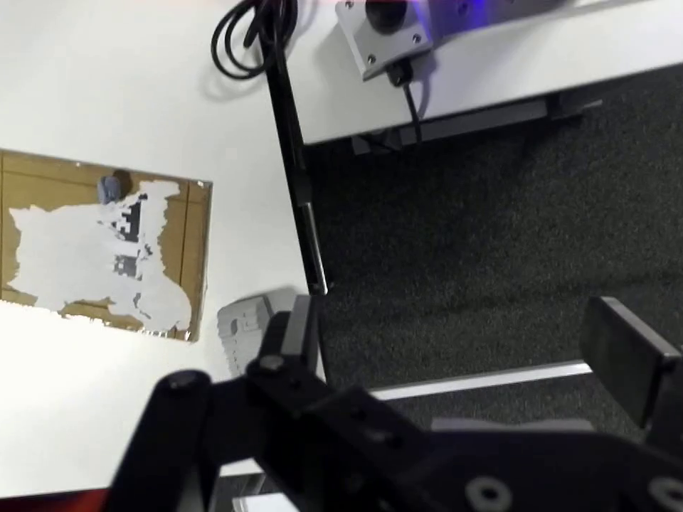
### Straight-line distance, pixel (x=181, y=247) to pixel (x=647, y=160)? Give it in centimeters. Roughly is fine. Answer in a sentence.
Taking depth into account, pixel (x=181, y=247) and pixel (x=647, y=160) are 118 centimeters apart.

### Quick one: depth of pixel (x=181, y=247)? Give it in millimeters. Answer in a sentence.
The distance from the camera to pixel (x=181, y=247) is 618 millimeters.

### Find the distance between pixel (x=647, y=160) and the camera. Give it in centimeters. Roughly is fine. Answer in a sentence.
Pixel (x=647, y=160) lies at roughly 122 centimeters from the camera.

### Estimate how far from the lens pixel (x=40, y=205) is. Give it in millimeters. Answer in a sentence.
From the lens, pixel (x=40, y=205) is about 631 millimeters away.

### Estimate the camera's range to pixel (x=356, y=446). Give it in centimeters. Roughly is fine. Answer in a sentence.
The camera sees pixel (x=356, y=446) at a depth of 8 centimeters.

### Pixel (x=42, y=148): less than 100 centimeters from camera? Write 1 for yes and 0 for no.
1

